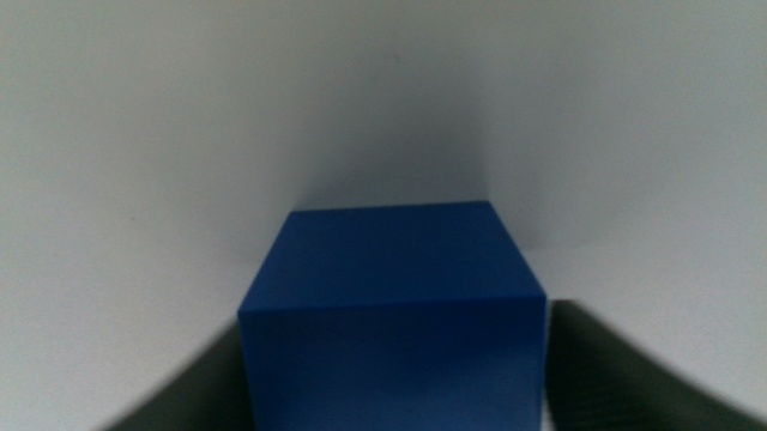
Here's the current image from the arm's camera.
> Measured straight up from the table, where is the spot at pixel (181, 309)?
Its height is 0.0 inches.
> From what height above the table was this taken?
It's 5.2 inches up.
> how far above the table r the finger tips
I'd estimate 1.2 inches.
